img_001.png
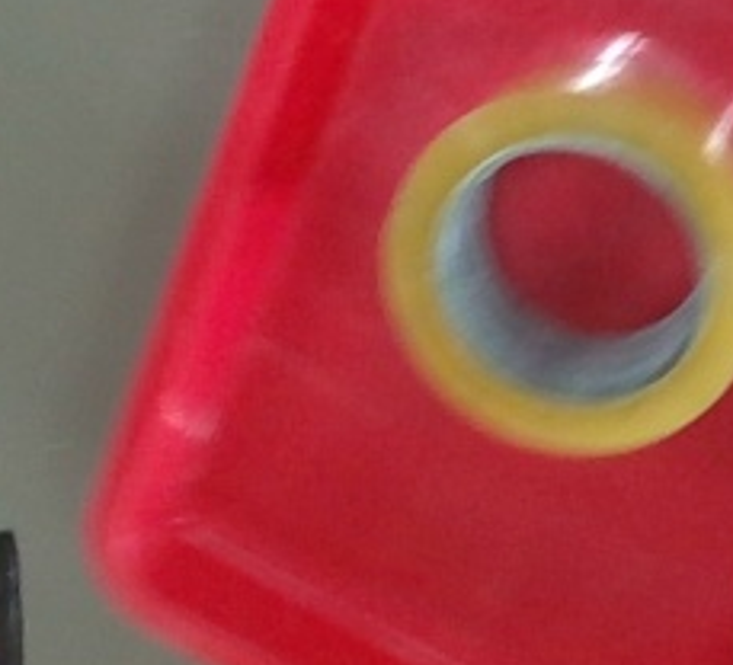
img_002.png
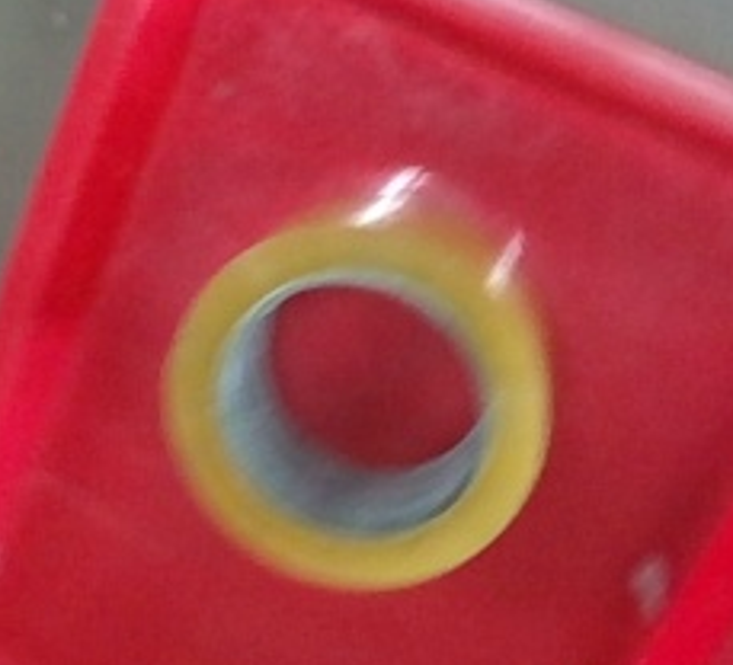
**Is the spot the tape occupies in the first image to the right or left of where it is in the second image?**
right

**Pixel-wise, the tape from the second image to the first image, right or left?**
right

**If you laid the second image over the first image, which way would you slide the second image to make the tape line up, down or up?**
up

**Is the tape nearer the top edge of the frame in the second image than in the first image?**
no

